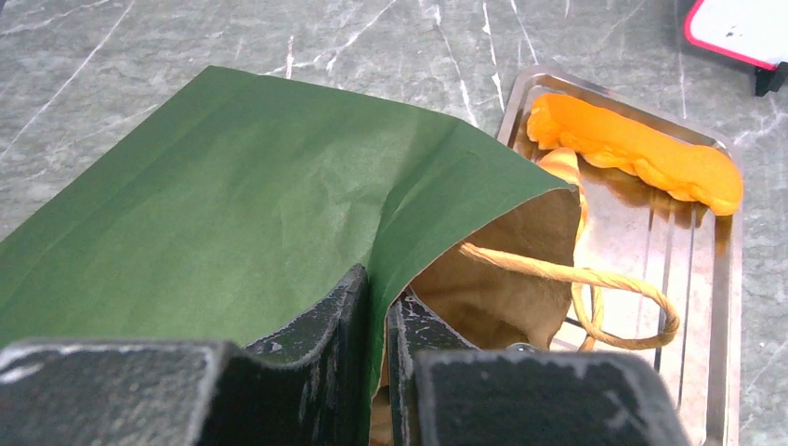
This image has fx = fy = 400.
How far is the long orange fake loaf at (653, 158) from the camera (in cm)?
38.6
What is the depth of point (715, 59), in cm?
49.0
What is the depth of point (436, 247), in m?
0.121
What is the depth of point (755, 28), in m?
0.434
